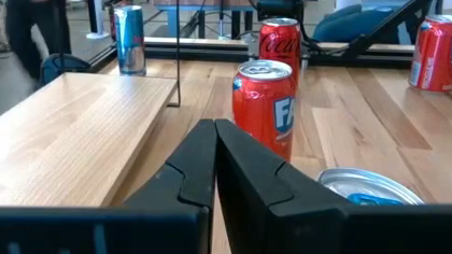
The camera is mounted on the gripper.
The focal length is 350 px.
To grasp the red Fanta can, the jaws have to slide right.
The axial distance from the jaws to the red Fanta can is 207 mm.
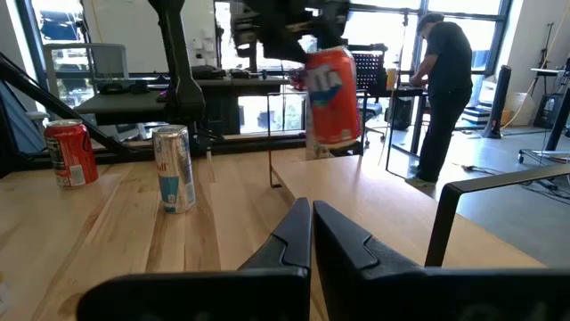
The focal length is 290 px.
To grasp the plank near (356, 191), the jaws have to slide right.
The axial distance from the jaws to the plank near (356, 191) is 319 mm.
